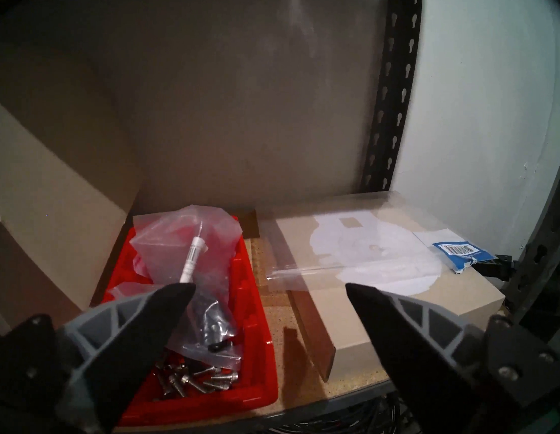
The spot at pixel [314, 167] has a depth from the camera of 17.1 inches.
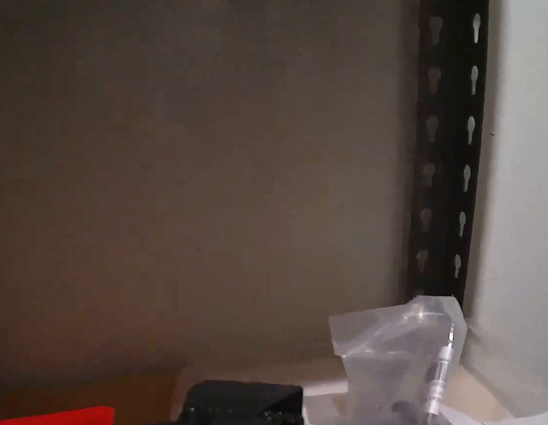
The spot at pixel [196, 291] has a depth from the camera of 16.1 inches.
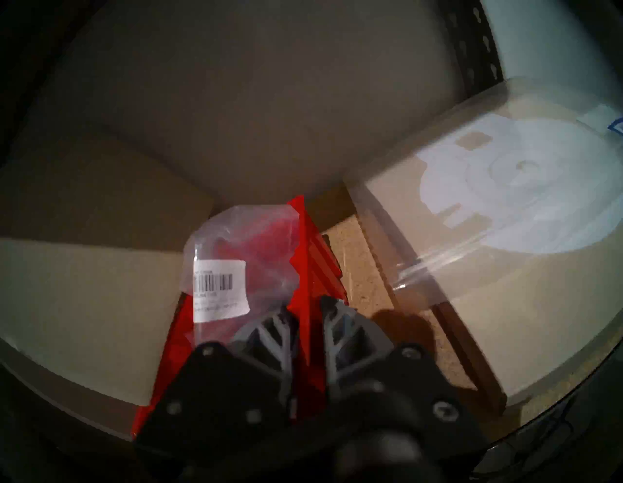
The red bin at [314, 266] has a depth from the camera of 5.6 inches.
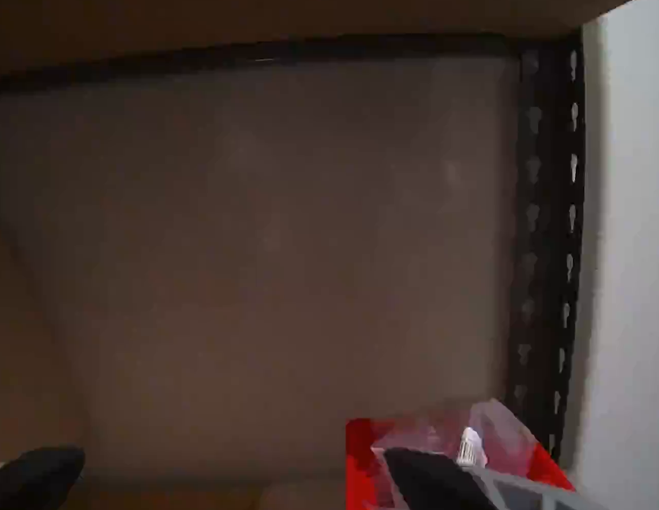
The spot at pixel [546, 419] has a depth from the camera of 17.0 inches.
